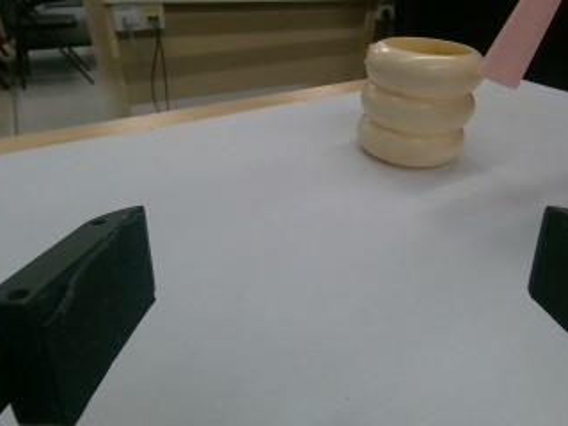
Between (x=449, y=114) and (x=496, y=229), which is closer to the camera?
(x=496, y=229)

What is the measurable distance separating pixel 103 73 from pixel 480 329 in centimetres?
196.0

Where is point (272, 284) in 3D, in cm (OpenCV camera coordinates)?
(-0.7, 4.3, 23.1)

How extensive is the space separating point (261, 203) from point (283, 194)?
2.2 cm

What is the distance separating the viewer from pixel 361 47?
190.8 centimetres

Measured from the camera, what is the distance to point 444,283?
23.4 cm

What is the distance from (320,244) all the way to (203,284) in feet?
0.272

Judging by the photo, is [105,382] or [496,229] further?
[496,229]

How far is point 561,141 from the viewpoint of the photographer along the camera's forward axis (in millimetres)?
420

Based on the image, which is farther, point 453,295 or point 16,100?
point 16,100

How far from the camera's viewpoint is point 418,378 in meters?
0.180

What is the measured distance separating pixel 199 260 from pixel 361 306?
0.105 m

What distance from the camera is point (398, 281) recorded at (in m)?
0.234

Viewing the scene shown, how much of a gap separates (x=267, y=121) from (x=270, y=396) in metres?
0.332

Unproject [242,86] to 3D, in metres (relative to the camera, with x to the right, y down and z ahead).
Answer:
(-0.182, -0.560, 1.706)

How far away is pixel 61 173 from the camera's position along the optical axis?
338 millimetres

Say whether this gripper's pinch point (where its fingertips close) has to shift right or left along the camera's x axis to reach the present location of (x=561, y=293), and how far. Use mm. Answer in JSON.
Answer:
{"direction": "right", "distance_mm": 47}

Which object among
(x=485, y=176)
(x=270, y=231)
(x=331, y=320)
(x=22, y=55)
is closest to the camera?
(x=331, y=320)

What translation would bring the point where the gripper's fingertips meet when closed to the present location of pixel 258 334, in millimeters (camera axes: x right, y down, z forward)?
(-28, 61, 90)

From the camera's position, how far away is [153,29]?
142.5cm

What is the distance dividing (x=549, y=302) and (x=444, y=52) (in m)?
0.339

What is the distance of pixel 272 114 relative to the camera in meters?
0.468

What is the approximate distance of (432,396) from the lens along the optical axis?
0.172 meters

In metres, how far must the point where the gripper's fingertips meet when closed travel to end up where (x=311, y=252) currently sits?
0.147

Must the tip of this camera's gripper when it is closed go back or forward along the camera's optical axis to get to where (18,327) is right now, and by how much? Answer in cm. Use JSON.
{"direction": "back", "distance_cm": 5.4}

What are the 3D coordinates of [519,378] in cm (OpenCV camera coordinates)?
(11.4, 8.0, 18.0)

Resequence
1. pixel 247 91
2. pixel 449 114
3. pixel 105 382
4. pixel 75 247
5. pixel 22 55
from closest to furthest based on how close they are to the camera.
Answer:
1. pixel 75 247
2. pixel 105 382
3. pixel 449 114
4. pixel 247 91
5. pixel 22 55
